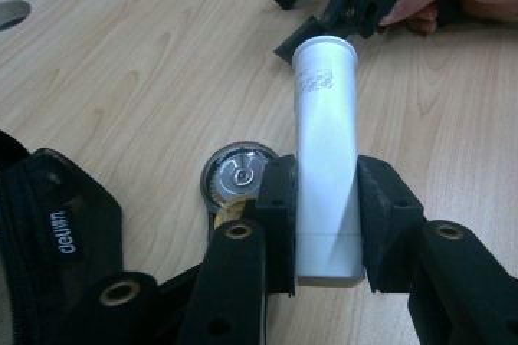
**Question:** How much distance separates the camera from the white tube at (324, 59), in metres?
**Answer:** Approximately 0.135 m.

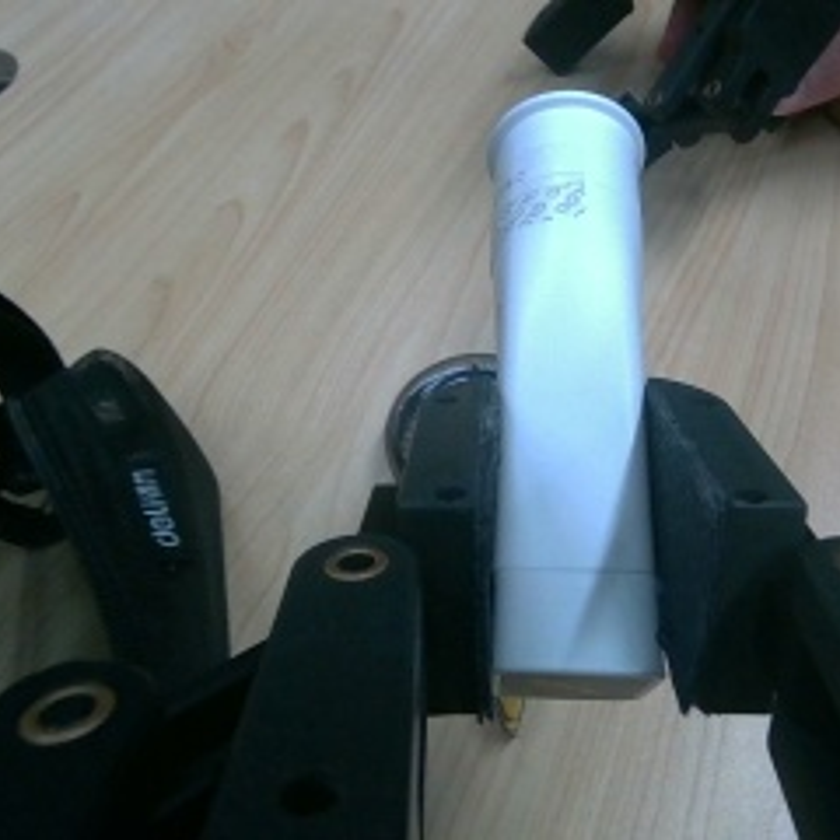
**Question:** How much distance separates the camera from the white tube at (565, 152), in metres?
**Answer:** Approximately 0.134 m.

